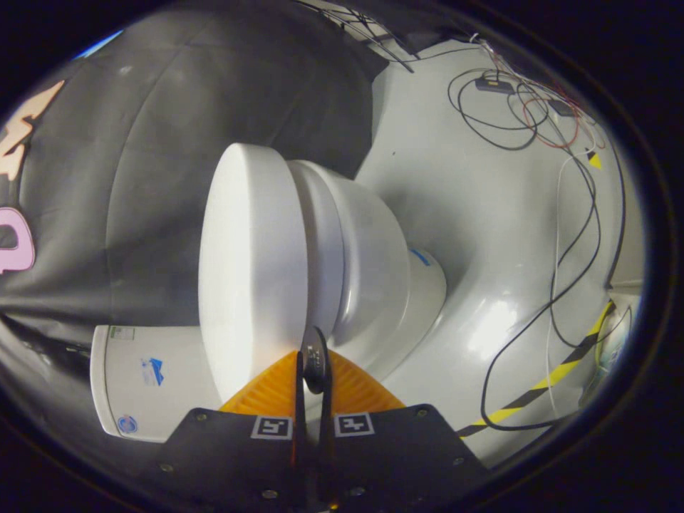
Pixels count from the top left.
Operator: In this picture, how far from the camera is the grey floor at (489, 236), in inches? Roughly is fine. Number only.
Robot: 17
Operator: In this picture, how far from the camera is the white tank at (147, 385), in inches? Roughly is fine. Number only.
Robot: 10
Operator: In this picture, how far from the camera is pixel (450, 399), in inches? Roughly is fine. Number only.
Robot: 14
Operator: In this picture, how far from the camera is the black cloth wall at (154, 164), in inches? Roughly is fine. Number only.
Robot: 15
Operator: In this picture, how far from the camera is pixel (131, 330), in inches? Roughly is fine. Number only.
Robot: 14
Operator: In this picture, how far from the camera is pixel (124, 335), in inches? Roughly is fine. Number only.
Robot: 13
